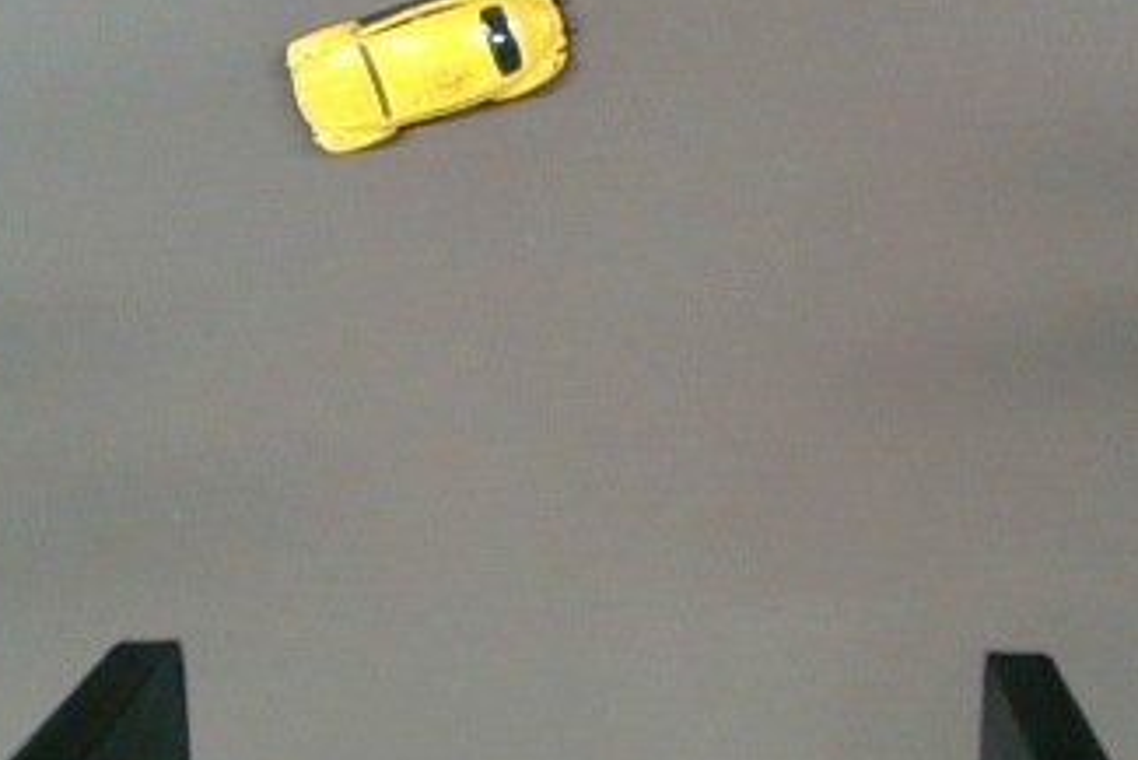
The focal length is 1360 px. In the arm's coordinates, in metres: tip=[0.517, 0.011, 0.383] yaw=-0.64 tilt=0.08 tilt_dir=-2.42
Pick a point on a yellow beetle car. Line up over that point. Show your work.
Yellow beetle car: pixel (477, 43)
Where the gripper would land: (663, 149)
Error right in the picture ≈ -0.065 m
Error up in the picture ≈ 0.046 m
Picture right, in the arm's axes = (cos(yaw), sin(yaw)) = (cos(-0.64), sin(-0.64)) = (0.802, -0.597)
Picture up, in the arm's axes = (-sin(yaw), cos(yaw)) = (0.597, 0.802)
Move = error right * picture right + error up * picture up = -0.065 * (0.802, -0.597) + 0.046 * (0.597, 0.802) = (-0.025, 0.076) m
Goal = tip + move = (0.517, 0.011) + (-0.025, 0.076) = (0.492, 0.087) m
Distance to move = sqrt((-0.025)^2 + 0.076^2) = 0.080 m
Lined up to begin with (within 0.02 m)? 0.080 >= 0.02, so no
